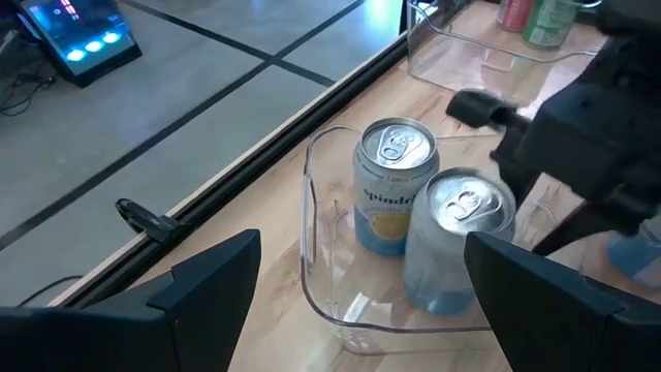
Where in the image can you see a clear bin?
(321,301)

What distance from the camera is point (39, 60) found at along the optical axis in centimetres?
242.9

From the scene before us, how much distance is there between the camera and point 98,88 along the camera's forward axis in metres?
2.30

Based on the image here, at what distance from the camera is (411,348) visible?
273mm

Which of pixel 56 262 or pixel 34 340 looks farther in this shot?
pixel 56 262

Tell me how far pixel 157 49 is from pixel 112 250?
1837mm

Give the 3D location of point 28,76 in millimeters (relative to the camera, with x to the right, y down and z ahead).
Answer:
(-2201, -809, 2385)

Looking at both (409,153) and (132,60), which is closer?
(409,153)

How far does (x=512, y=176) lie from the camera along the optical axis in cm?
22.4

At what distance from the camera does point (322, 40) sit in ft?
8.23

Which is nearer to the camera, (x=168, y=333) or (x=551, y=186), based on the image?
(x=168, y=333)

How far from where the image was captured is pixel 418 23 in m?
0.56

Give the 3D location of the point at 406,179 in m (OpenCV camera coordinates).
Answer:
(0.051, -0.007, 0.234)

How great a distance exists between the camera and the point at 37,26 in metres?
2.02

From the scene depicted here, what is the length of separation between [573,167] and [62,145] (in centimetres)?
248.6

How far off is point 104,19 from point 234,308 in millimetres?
2976

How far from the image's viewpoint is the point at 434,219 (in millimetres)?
205

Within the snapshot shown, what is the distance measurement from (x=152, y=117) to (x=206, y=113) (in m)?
0.34
